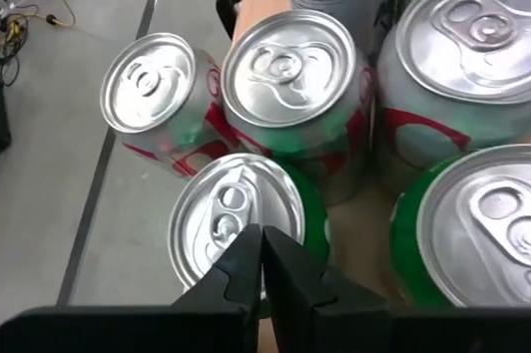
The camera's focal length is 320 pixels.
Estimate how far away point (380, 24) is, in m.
0.170
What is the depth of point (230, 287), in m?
0.064
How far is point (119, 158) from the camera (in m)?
1.603
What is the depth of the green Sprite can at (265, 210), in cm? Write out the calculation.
True span ≈ 5.9 cm
Edge pixels: (169, 229), (320, 200)
Apparent span = √((320 − 169)² + (229 − 200)²) = 154 px
Distance = focal length × true span / apparent span = 320 × 5.9 / 154 = 12.3 cm
